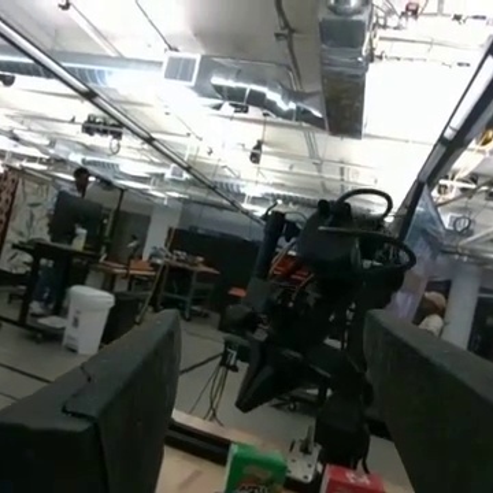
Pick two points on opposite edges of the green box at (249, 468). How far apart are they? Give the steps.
Physical span ~ 7.6 cm
Edge pixels: (226, 468), (285, 468)
Span in the image = 285 - 226 = 59 px
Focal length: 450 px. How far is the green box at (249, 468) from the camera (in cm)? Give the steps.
Depth = focal length * physical span / span in the image = 450 * 7.6 / 59 = 58.0 cm
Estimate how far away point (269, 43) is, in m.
3.45
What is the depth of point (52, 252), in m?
4.49
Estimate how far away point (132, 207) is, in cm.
548.2
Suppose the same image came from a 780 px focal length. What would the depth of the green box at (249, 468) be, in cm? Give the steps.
Depth = focal length * physical span / span in the image = 780 * 7.6 / 59 = 100.5 cm
